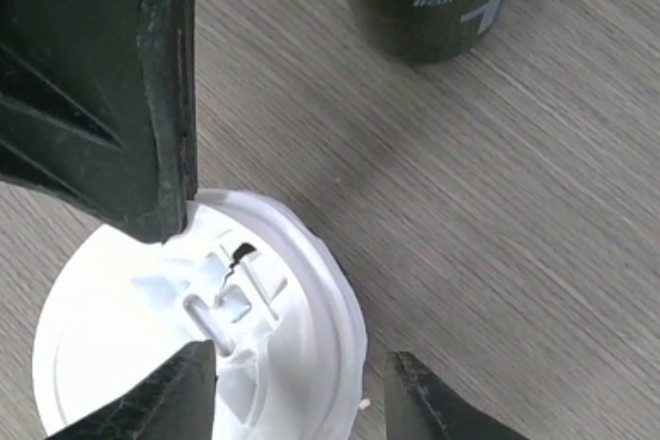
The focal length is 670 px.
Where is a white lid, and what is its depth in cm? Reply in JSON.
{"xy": [281, 318], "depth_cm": 15.8}
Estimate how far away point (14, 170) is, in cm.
13.9
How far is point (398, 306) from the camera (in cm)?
28.0
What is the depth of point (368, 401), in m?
0.277
